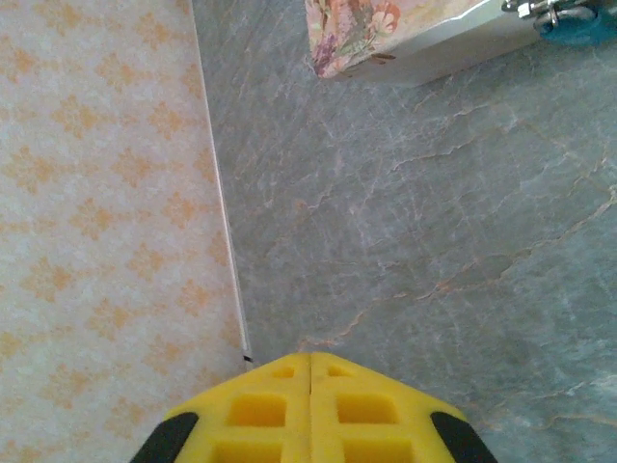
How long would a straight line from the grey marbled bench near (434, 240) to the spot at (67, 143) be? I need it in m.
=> around 0.498 meters
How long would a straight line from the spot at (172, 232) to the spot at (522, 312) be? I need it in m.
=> around 0.499 meters
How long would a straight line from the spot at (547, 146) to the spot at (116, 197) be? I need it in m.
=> around 0.532 meters
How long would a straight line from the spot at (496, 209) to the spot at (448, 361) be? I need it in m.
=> around 0.123 meters
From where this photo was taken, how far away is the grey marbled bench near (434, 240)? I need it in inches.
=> around 11.2 inches
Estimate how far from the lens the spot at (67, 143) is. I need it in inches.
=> around 20.1 inches
